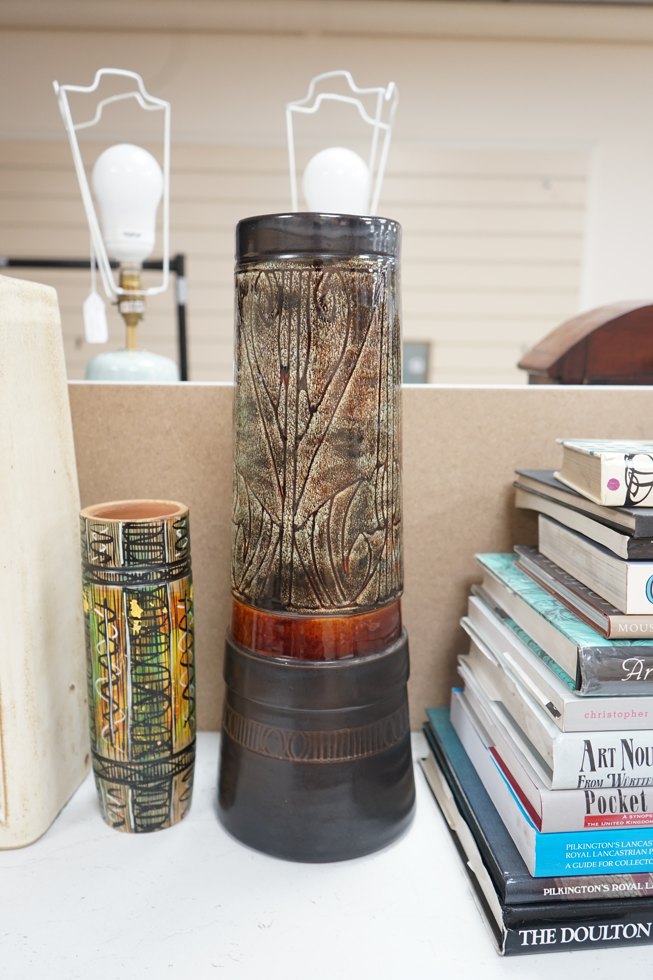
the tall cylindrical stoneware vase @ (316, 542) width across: 118 millimetres
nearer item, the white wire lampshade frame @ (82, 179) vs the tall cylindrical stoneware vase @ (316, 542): the tall cylindrical stoneware vase
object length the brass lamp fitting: 81 millimetres
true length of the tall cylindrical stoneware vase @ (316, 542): 454 millimetres
